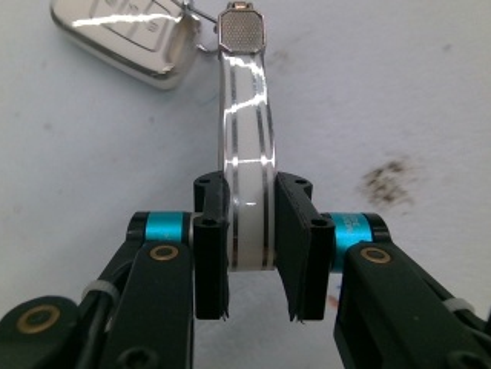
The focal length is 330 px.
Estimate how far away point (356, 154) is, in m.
0.147
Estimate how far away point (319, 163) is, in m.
0.147
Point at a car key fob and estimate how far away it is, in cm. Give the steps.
Location: (137, 33)
Edges: (79, 44), (195, 44)
Apparent size = 195 - 79 = 116 px
Physical size ≈ 5.3 cm
Depth = focal length × physical size / apparent size = 330 × 5.3 / 116 = 15.1 cm
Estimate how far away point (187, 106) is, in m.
0.153
